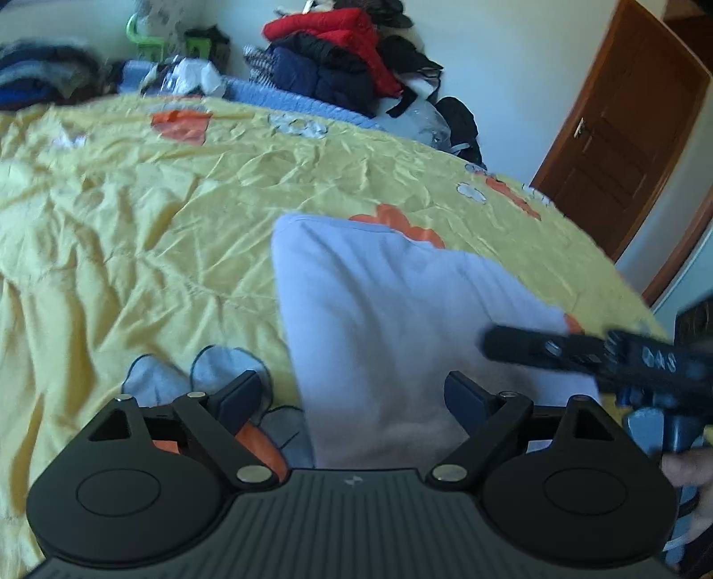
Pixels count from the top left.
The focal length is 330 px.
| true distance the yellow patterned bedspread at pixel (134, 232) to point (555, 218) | 28.3 in |
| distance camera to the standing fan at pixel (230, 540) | no standing fan visible |
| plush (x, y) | not in view |
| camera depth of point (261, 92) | 22.9 in |
